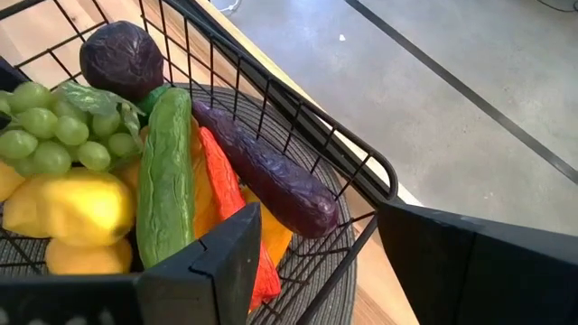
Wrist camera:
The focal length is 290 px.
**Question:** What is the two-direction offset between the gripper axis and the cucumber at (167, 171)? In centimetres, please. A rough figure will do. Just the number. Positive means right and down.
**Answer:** (-10, 2)

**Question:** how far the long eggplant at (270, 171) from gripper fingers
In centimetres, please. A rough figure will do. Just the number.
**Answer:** 12

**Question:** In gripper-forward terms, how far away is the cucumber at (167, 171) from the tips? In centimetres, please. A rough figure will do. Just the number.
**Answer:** 9

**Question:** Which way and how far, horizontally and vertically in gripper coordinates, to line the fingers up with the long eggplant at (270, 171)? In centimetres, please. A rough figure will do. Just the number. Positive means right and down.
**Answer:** (-3, 3)

